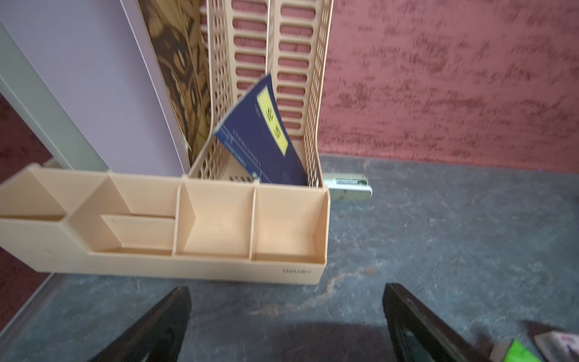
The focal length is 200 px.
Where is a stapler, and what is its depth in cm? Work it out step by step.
Position in the image: (347, 188)
Edges: (347, 173), (347, 200)
Span in the image = 200 - 173 = 27 px
Real span ≈ 4.6 cm
Depth = focal length × real span / span in the image = 200 × 4.6 / 27 = 34.1 cm
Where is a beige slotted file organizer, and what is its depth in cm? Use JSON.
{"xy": [188, 266], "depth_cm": 21.6}
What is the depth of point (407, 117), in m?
0.448
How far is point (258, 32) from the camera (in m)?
0.352
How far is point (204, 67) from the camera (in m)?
0.344
